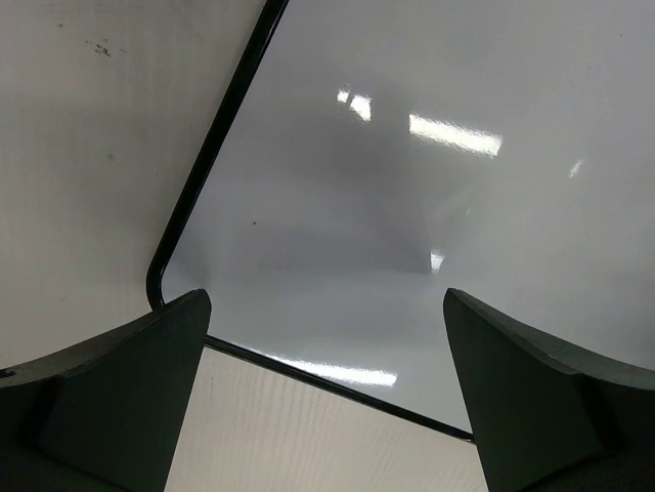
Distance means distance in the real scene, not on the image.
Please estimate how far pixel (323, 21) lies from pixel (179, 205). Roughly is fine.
80 millimetres
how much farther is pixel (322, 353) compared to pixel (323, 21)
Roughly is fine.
56 millimetres
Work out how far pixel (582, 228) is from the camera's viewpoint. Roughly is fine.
163 millimetres
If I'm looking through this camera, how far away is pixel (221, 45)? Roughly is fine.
125 millimetres
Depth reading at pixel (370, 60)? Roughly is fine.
130 millimetres
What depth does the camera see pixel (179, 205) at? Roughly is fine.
146 millimetres
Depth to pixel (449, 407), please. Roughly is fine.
202 millimetres
